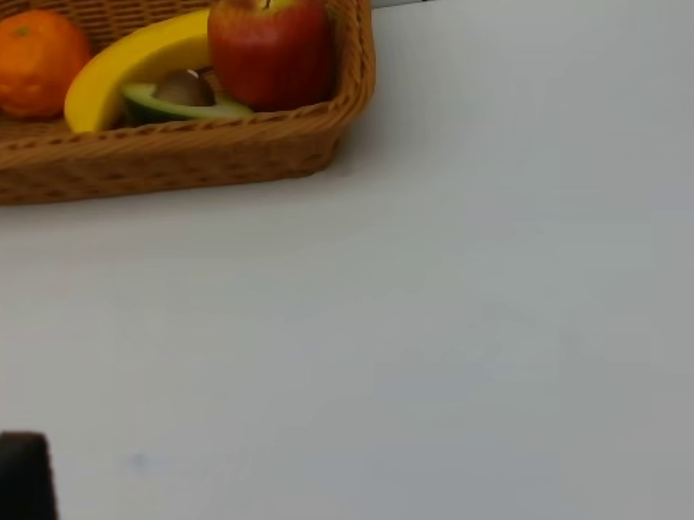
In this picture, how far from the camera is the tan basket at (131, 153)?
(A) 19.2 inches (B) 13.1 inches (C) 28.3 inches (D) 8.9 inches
A
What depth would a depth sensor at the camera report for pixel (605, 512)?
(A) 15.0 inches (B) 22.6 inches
A
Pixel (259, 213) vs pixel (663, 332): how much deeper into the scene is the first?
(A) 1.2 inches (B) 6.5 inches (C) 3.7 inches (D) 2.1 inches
C
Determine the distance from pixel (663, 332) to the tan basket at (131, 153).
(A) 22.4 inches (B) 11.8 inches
B
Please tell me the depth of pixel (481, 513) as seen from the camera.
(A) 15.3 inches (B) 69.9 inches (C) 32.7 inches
A
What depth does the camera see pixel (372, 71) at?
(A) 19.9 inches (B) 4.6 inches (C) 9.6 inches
A
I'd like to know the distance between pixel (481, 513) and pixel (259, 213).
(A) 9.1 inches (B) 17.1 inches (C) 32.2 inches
A
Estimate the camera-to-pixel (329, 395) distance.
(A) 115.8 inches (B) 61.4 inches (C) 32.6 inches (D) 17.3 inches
D
